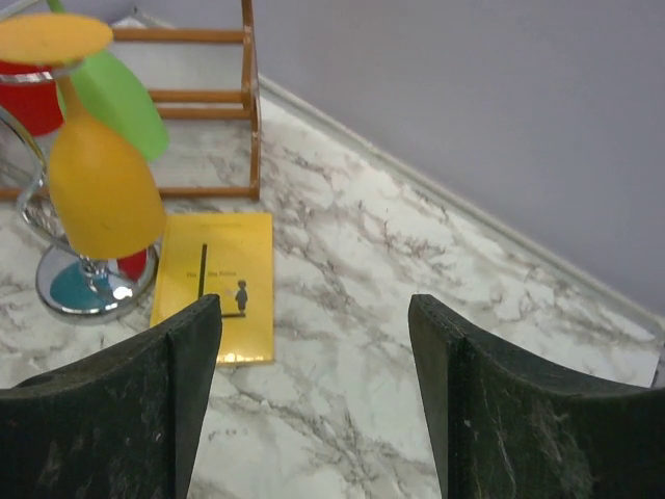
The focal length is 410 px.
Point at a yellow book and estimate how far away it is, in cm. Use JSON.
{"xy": [218, 254], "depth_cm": 55.0}
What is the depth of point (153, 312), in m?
0.502
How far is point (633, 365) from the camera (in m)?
0.534
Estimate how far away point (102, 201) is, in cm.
31.3
